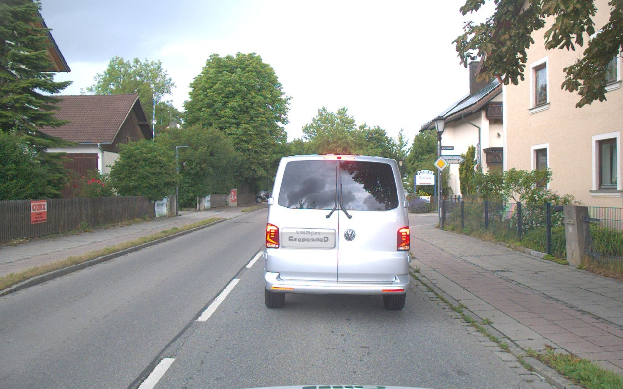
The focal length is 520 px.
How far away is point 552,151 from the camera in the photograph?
1758 centimetres

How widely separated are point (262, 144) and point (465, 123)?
18.9 m

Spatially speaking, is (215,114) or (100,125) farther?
(215,114)

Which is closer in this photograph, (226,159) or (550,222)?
(550,222)

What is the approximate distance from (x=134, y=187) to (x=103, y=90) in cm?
2529

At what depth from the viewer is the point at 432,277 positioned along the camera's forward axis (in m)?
9.56

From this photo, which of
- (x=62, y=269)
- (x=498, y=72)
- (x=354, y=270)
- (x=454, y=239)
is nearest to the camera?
(x=354, y=270)

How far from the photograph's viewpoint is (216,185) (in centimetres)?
4121

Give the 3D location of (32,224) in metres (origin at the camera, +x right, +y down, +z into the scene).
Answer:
(-7.75, 0.86, 14.30)

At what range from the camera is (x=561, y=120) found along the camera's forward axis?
17.0 meters

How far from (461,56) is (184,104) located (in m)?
46.4

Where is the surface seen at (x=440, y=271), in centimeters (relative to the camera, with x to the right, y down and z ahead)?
(240, 148, 1012)

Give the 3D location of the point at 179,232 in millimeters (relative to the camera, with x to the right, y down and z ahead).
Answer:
(-4723, 1363, 18063)

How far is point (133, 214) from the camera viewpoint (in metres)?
22.4

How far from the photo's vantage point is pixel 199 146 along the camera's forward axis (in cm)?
3632

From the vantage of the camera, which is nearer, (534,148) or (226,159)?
(534,148)

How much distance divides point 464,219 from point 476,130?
22.7 metres

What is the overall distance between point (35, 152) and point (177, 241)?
186 inches

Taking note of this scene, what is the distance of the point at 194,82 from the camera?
51.0m

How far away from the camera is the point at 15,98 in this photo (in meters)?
15.7

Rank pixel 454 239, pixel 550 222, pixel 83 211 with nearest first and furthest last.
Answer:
pixel 550 222 → pixel 454 239 → pixel 83 211

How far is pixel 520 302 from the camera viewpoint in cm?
717

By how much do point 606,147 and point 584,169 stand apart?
0.89 meters
